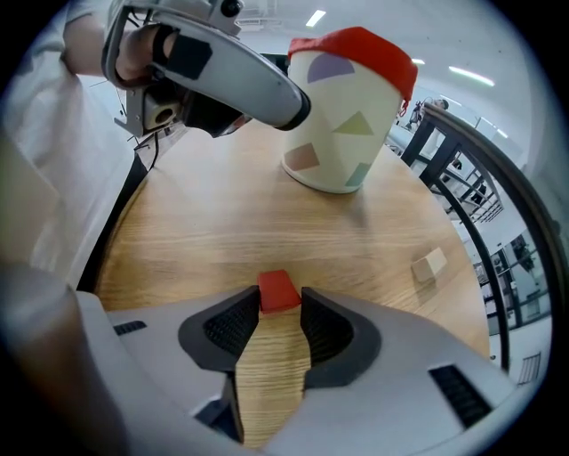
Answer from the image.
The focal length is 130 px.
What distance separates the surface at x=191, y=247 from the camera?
14.8 cm
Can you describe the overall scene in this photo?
A gripper's jaws are closed around a small red object above a wooden table, with a pale block off to the right. A cream container with a red rim stands farther back, beside another gripper-like device near a person's hand. Behind the table are a dark railing and a bright indoor space with ceiling lights.
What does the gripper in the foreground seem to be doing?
It seems to be picking up or holding a small red block between its jaws.
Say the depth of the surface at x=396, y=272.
14.7 cm
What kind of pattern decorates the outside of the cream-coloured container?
It is decorated with simple geometric shapes in different muted colours.
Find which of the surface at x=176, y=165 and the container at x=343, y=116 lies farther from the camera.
The surface at x=176, y=165
